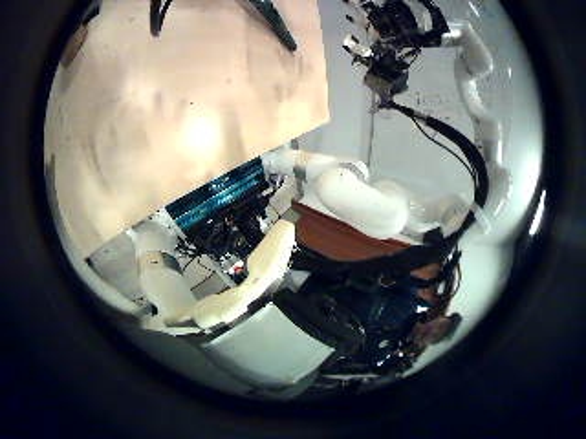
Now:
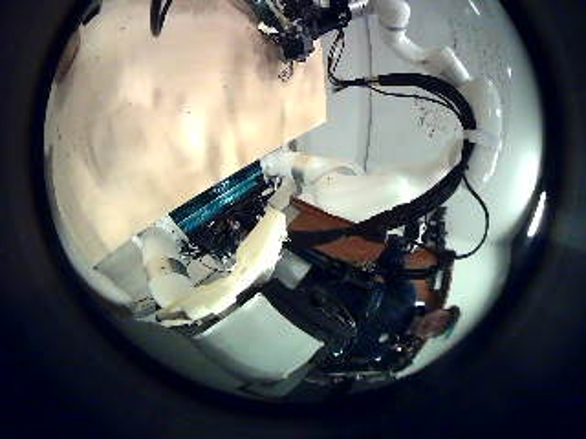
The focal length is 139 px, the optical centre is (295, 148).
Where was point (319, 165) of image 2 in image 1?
[322, 162]
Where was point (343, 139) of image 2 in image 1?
[346, 142]
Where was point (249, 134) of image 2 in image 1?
[251, 130]
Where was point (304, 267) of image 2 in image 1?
[306, 272]
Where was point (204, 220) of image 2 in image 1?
[201, 218]
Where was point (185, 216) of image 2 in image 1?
[182, 212]
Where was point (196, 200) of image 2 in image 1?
[194, 195]
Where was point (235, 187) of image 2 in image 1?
[234, 185]
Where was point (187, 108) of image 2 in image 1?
[189, 100]
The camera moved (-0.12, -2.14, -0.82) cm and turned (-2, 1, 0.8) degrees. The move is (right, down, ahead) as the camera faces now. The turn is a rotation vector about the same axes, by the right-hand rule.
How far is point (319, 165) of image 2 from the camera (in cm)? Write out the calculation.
Match in image 1: (322, 162)
Lens distortion: small
Without the rotation = (322, 162) rotated by (2, -1, -0.8) degrees = (320, 157)
Shift in y = 157 - 165 = -8 px, too small to triangulate
Depth by eye: about 36.2 cm
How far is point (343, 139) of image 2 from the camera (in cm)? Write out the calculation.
Match in image 1: (346, 142)
Lens distortion: small
Without the rotation = (346, 142) rotated by (2, -1, -0.8) degrees = (343, 136)
Shift in y = 136 - 139 = -3 px, too small to triangulate
Depth by eye: about 120.7 cm
